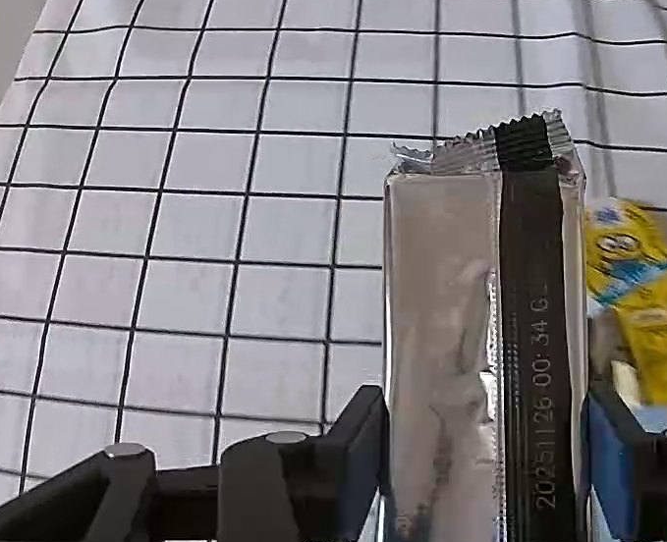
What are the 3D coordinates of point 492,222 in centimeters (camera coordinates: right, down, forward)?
(3.2, -1.0, 14.4)

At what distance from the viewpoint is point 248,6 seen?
43.0 cm

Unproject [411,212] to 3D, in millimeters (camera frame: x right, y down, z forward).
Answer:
(16, -12, 149)

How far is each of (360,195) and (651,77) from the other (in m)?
0.18

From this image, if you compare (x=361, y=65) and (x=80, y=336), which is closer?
(x=80, y=336)

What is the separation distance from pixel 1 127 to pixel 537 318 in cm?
37.2

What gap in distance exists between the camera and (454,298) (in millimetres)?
140

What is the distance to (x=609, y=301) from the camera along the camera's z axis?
11.98 inches

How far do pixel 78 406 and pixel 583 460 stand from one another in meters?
0.27

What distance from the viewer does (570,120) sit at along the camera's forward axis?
1.227 ft

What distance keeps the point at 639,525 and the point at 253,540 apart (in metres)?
0.05

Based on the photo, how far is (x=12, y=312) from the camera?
0.35 m

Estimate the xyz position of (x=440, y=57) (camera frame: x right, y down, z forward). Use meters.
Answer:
(0.058, -0.121, 0.401)

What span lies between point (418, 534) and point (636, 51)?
0.36m

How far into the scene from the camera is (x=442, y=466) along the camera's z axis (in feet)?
0.42

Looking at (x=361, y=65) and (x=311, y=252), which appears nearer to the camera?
(x=311, y=252)

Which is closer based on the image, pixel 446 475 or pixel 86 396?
pixel 446 475

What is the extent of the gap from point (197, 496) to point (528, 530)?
0.06m

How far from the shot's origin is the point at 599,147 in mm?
368

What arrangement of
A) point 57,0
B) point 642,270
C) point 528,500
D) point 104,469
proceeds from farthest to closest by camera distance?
point 57,0 > point 642,270 > point 528,500 > point 104,469

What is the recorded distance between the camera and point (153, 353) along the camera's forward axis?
13.32 inches

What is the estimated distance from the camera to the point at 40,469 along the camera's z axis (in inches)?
12.50

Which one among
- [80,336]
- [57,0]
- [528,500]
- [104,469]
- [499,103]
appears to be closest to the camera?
[104,469]
